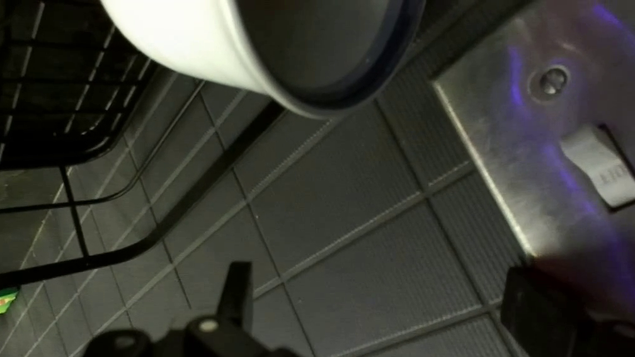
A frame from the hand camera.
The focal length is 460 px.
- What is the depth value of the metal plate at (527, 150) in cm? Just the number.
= 14.7
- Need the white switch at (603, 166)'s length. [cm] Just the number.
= 2.5
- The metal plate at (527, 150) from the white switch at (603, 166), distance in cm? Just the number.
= 2.3
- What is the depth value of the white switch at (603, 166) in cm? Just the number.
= 13.0
